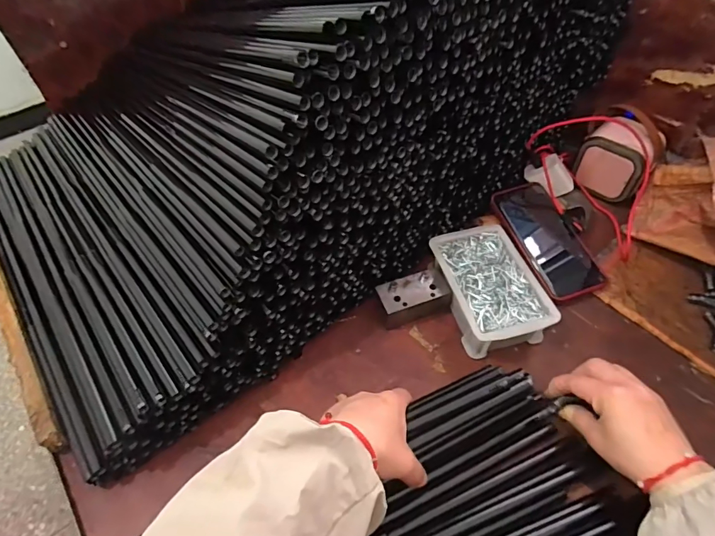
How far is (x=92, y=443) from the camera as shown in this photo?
39.2cm

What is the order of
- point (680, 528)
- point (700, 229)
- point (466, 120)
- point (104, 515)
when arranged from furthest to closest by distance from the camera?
point (700, 229) > point (466, 120) > point (104, 515) > point (680, 528)

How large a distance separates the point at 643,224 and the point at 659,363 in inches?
7.78

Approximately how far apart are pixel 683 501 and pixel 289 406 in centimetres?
33.6

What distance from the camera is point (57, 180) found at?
0.586m

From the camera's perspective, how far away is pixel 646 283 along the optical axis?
521 mm

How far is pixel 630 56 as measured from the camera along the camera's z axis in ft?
1.832

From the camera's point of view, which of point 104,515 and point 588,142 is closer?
point 104,515

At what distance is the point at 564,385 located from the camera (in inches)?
15.87

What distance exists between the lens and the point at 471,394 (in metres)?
0.387

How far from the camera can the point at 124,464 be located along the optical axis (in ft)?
1.292

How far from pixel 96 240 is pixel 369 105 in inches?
14.20

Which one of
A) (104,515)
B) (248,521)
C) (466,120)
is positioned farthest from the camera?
(466,120)

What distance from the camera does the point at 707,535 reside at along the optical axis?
277 mm

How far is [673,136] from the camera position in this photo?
56.8cm

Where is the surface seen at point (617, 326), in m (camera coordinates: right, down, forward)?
(0.299, 0.067, 0.489)

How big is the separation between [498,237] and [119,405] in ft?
1.436

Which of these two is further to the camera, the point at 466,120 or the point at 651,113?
the point at 651,113

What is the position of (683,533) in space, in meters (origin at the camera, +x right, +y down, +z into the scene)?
(0.220, 0.179, 0.287)

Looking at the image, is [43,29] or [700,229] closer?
[700,229]

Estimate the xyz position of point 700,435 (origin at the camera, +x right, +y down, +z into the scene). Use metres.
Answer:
(0.333, 0.162, 0.412)

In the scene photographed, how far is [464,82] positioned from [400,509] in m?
0.405

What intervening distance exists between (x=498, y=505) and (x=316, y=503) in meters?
0.204
